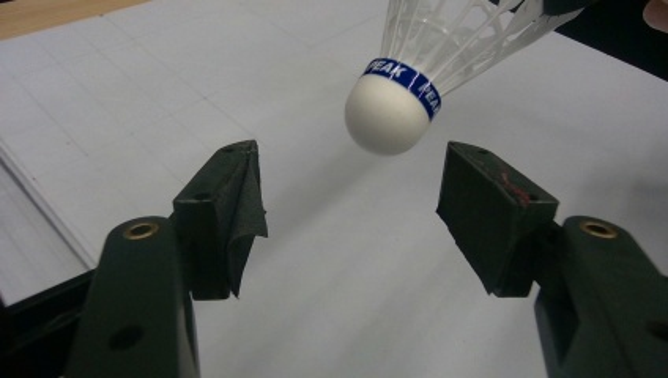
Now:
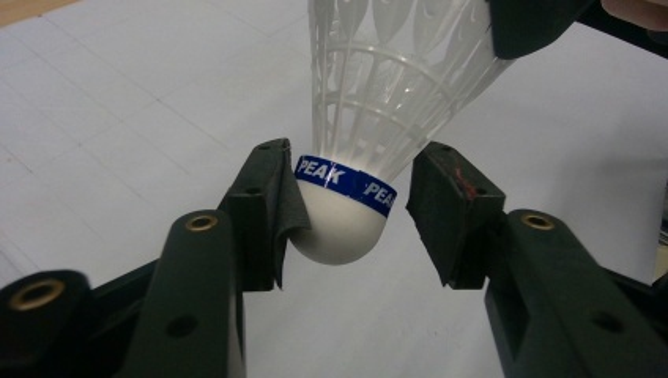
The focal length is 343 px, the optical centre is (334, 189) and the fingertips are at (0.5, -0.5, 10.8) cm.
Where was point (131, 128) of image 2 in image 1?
[179, 121]
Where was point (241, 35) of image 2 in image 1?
[284, 44]
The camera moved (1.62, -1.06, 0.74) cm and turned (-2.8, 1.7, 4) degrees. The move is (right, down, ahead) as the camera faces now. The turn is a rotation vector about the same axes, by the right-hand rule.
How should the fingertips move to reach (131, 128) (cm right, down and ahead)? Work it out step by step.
Same point in image 1: (179, 121)
Lens distortion: small
Without the rotation = (179, 121) rotated by (2.8, -1.7, -4) degrees = (160, 114)
Parallax in x = 160 − 131 = 29 px
Pixels from centre = 160 − 334 = -174 px
Depth = (focal length × move right − pixels from centre × move ahead) / parallax = (343 × 1.62 − (-174) × 0.74) / 29 = (555.66 − (-128.76)) / 29 = 684.42 / 29 = 23.6 cm
Right of the camera = (x − centre x) × depth / focal length = (131 − 334) × 23.6 / 343 = -14.0 cm
Down from the camera = (y − centre y) × depth / focal length = (128 − 189) × 23.6 / 343 = -4.2 cm
Offset = (right, down, depth) − fingertips = (-14.0, -4.2, 23.6) − (0.5, -0.5, 10.8) = (-14.5, -3.7, 12.8) cm
Between the fingers? no
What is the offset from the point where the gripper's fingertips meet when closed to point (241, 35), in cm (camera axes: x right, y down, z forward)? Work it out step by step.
Same point in image 1: (284, 44)
Lens distortion: small
Without the rotation = (284, 44) rotated by (2.8, -1.7, -4) degrees = (261, 27)
Parallax in x = 261 − 241 = 20 px
Pixels from centre = 261 − 334 = -73 px
Depth = (focal length × move right − pixels from centre × move ahead) / parallax = (343 × 1.62 − (-73) × 0.74) / 20 = (555.66 − (-54.02)) / 20 = 609.68 / 20 = 30.5 cm
Right of the camera = (x − centre x) × depth / focal length = (241 − 334) × 30.5 / 343 = -8.3 cm
Down from the camera = (y − centre y) × depth / focal length = (35 − 189) × 30.5 / 343 = -13.7 cm
Offset = (right, down, depth) − fingertips = (-8.3, -13.7, 30.5) − (0.5, -0.5, 10.8) = (-8.8, -13.2, 19.7) cm
Between the fingers? no
